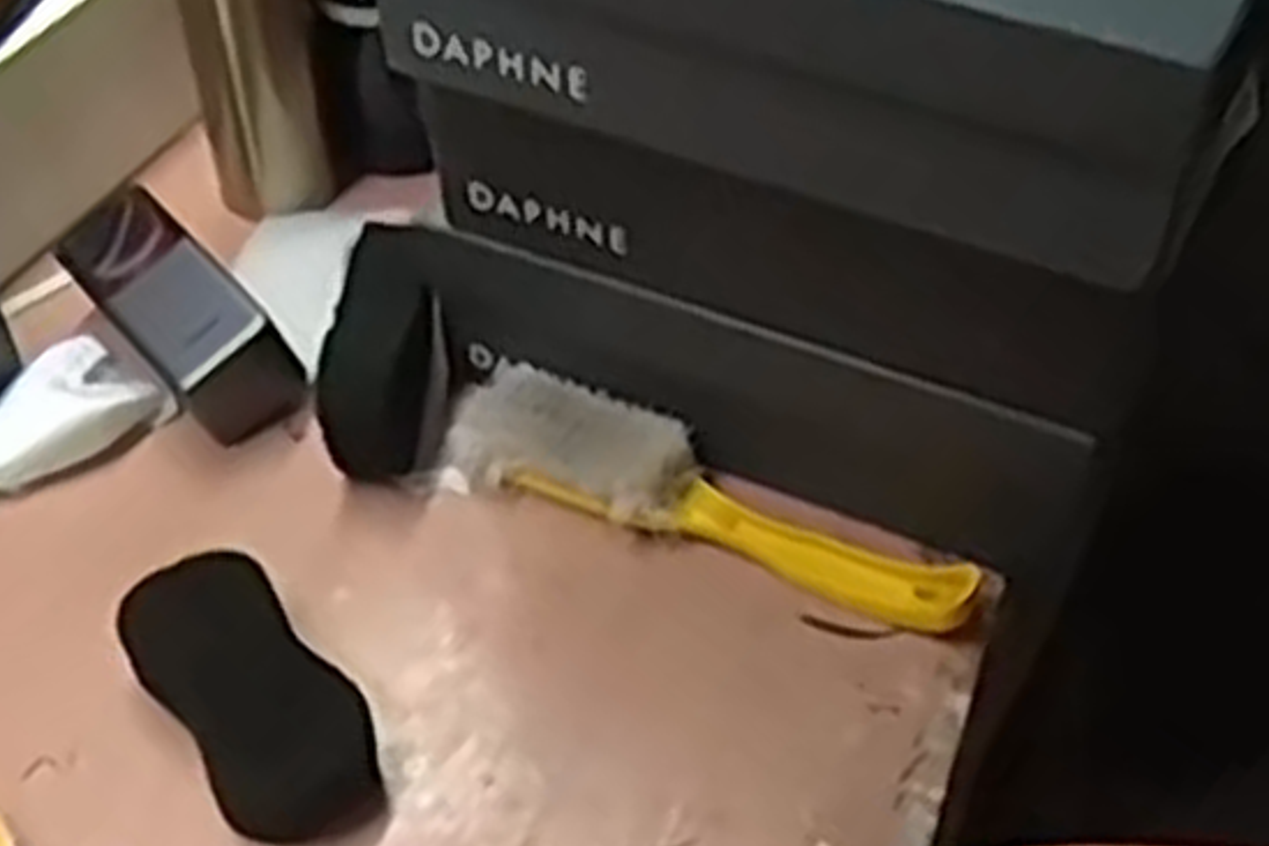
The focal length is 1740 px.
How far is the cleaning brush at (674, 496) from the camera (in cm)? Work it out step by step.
Edge pixels: (451, 416), (987, 586)
True size across the view ≈ 23.8 cm
Size in pixels = √((987 − 451)² + (586 − 416)²) = 562 px
Distance = focal length × true size / size in pixels = 1740 × 23.8 / 562 = 73.7 cm
